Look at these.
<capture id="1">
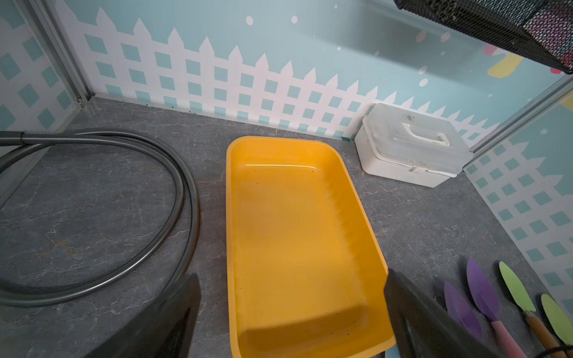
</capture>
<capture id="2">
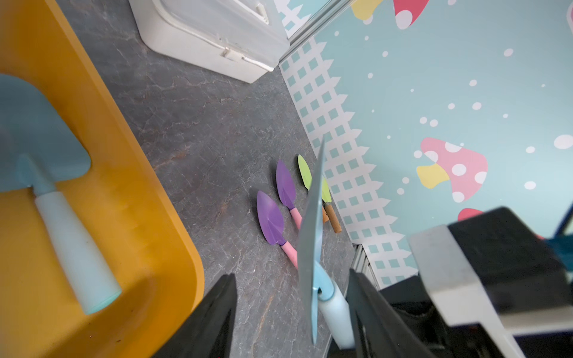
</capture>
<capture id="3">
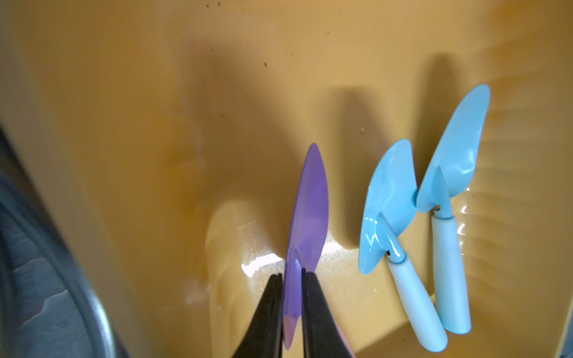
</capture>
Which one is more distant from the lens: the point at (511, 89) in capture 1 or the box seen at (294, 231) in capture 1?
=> The point at (511, 89) in capture 1.
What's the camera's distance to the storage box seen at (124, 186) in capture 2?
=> Approximately 20.1 centimetres.
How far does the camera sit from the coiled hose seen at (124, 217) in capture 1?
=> Approximately 32.0 centimetres.
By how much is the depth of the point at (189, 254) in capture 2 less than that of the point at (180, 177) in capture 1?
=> 17.6 centimetres.
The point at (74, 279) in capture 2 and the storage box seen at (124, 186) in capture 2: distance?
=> Approximately 8.0 centimetres.
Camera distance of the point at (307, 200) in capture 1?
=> Approximately 43.9 centimetres.
